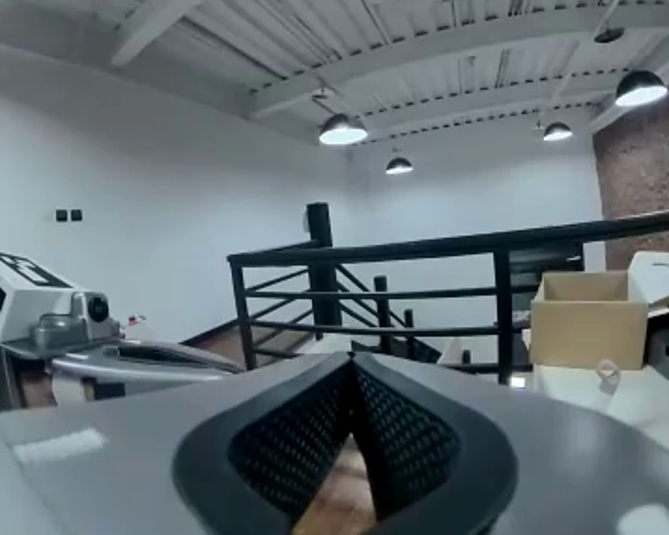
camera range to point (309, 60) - 266.3 cm
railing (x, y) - (505, 244)
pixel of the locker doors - not in this picture
